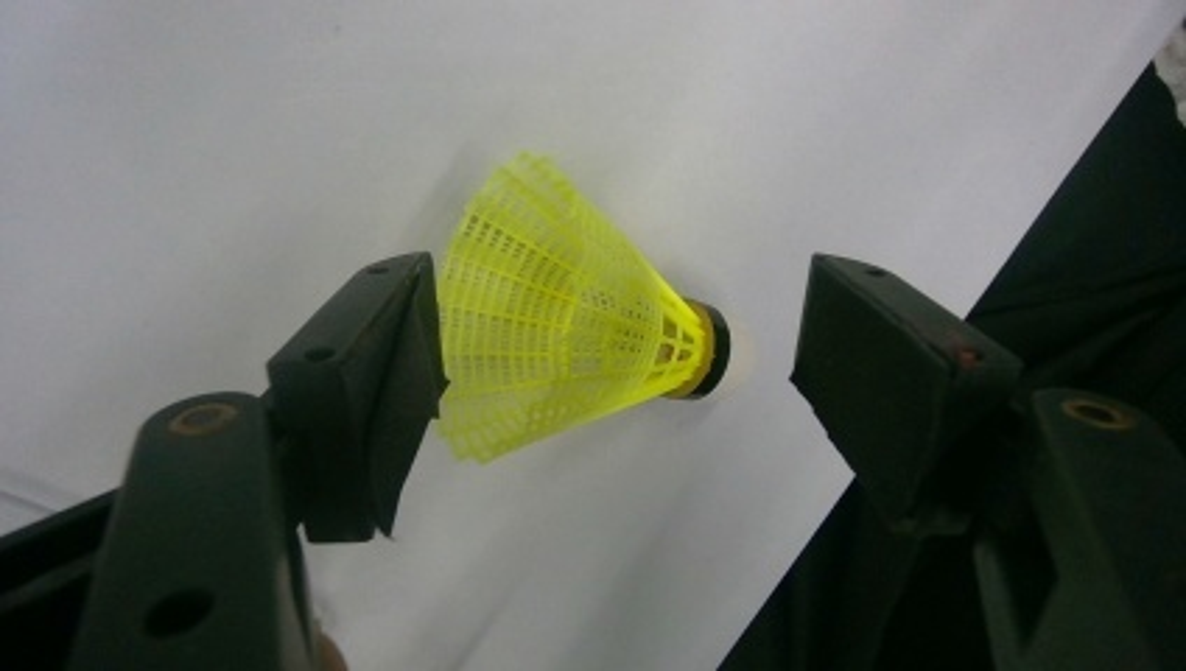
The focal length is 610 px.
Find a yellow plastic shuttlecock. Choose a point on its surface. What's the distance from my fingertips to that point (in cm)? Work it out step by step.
Where the fingertips would meet: at (620, 309), depth ~ 10.8 cm
Yellow plastic shuttlecock: at (574, 339), depth ~ 15.6 cm
Ahead = object depth - fingertip depth = 15.6 - 10.8 = 4.8 cm
Right of the fingertips ~ -0.9 cm
Down from the fingertips ~ 0.6 cm
Total distance = sqrt(ahead**2 + right**2 + down**2) = sqrt(4.8**2 + (-0.9)**2 + 0.6**2) = 4.9 cm
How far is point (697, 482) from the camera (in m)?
0.19
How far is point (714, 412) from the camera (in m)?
0.19
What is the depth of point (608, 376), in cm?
14.8
